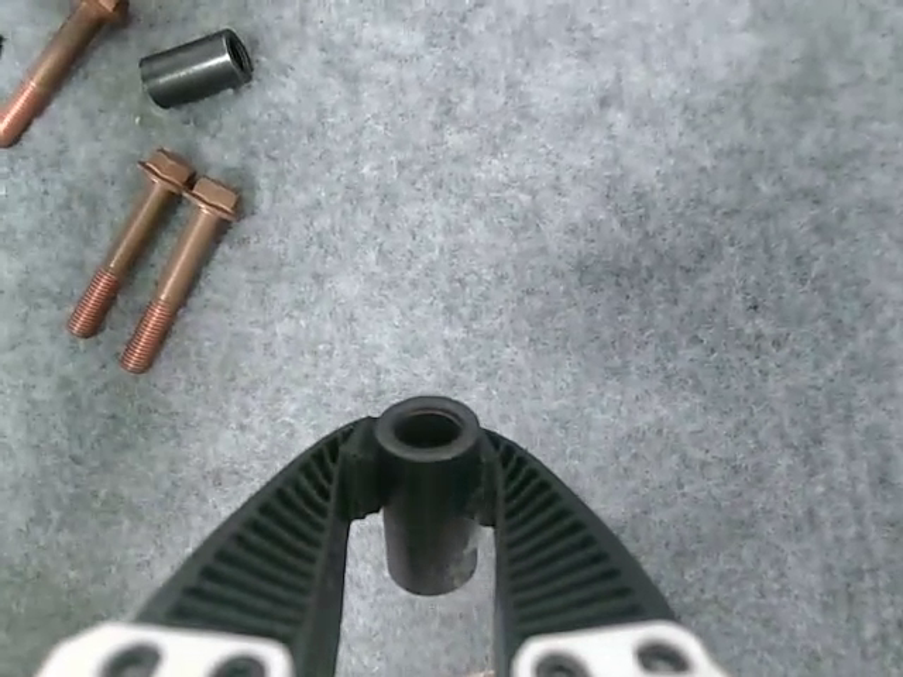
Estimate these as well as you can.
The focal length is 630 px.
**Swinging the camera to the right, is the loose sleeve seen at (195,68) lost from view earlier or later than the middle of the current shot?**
earlier

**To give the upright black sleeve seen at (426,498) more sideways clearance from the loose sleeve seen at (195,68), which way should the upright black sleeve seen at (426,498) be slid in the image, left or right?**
right

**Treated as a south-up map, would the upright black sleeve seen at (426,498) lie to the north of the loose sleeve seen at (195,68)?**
yes

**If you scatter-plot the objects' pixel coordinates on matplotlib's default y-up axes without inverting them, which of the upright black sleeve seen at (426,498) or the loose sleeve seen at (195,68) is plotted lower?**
the loose sleeve

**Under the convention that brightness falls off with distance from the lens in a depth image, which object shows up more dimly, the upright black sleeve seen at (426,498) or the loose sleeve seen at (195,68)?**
the loose sleeve

